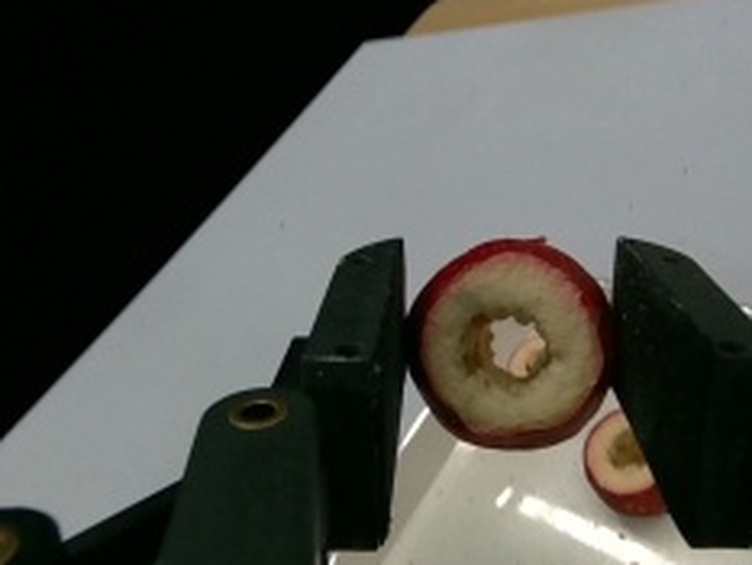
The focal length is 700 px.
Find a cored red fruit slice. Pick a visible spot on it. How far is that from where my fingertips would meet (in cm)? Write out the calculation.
Where the fingertips would meet: pixel (506, 292), depth ≈ 11.2 cm
Cored red fruit slice: pixel (511, 279), depth ≈ 8.3 cm
Ahead = object depth - fingertip depth = 8.3 - 11.2 = -2.9 cm
Right of the fingertips ≈ -0.2 cm
Down from the fingertips ≈ -0.3 cm
Straight-line distance = √(ahead² + right² + down²) = √((-2.9)² + (-0.2)² + (-0.3)²) = 2.9 cm
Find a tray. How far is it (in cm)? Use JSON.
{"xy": [511, 560], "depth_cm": 22.1}
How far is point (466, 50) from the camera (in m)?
0.500
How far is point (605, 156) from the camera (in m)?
0.338
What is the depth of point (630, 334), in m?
0.087
